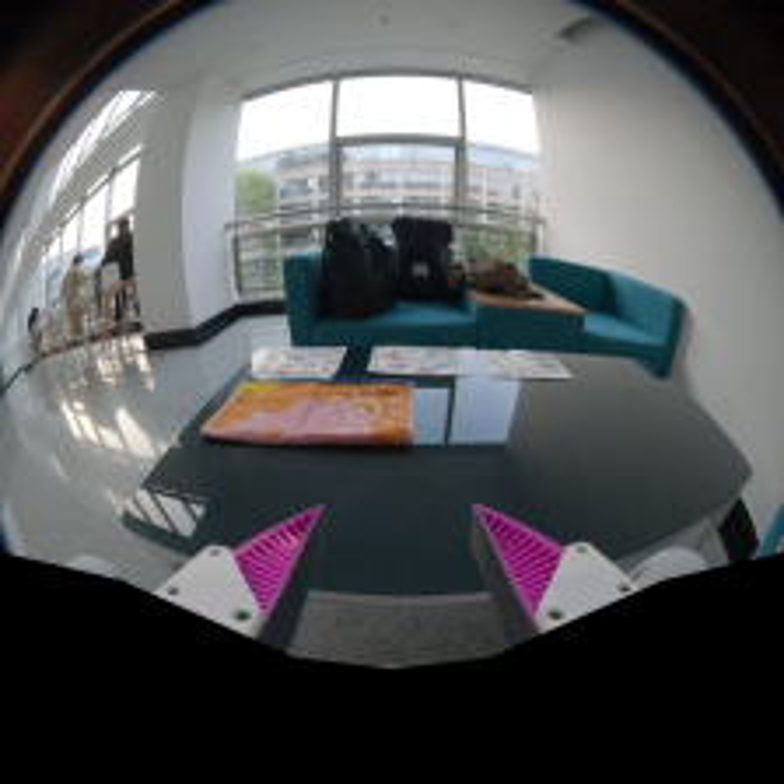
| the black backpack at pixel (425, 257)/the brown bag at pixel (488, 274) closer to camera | The brown bag |
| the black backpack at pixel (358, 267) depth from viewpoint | 1007 mm |
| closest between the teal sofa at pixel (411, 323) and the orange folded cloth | The orange folded cloth |
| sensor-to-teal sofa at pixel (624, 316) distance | 1320 mm |
